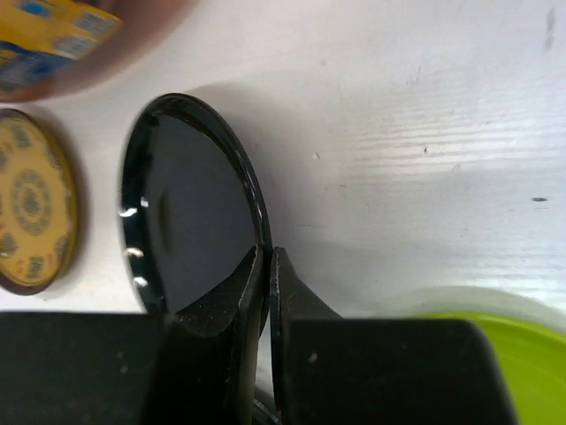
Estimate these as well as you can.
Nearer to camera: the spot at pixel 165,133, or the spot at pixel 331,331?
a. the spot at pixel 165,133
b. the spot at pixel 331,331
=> b.
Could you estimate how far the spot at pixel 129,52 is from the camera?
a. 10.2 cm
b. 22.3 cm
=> b.
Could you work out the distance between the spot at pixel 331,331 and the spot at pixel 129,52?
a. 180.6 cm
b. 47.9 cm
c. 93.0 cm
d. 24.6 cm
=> d.
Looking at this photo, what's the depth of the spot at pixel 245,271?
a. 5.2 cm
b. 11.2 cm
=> b.
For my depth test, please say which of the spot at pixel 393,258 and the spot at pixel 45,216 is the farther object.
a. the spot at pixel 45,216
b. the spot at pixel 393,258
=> a.
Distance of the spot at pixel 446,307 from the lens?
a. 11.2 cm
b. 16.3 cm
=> b.
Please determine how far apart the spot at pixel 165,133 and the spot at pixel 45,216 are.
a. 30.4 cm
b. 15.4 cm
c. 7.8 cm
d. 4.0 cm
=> b.
